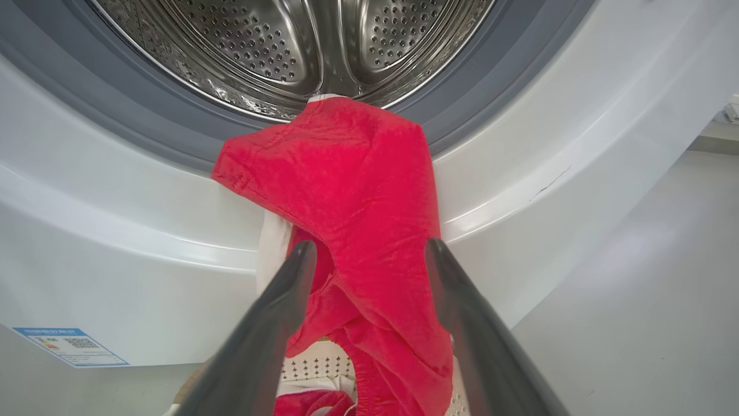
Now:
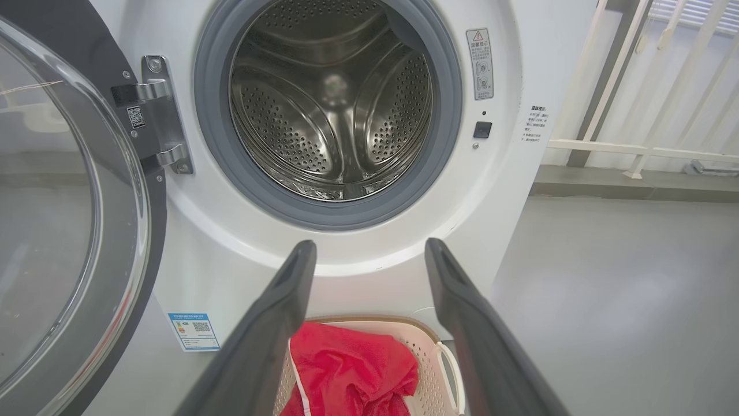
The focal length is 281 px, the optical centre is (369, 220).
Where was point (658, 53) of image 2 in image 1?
out of view
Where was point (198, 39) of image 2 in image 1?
out of view
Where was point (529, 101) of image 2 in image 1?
out of view
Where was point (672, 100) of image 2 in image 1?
out of view
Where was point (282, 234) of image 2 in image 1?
[157, 195]
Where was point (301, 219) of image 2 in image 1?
[187, 163]
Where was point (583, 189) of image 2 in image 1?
hidden
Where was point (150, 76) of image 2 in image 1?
out of view
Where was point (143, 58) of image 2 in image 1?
out of view
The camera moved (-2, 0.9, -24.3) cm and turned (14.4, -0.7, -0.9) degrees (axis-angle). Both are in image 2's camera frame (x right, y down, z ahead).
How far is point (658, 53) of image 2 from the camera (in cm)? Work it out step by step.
Same point in image 1: out of view, so can't triangulate
Depth by eye ≈ 118.6 cm
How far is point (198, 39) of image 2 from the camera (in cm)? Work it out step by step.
Same point in image 1: out of view, so can't triangulate
Depth by eye ≈ 31.3 cm
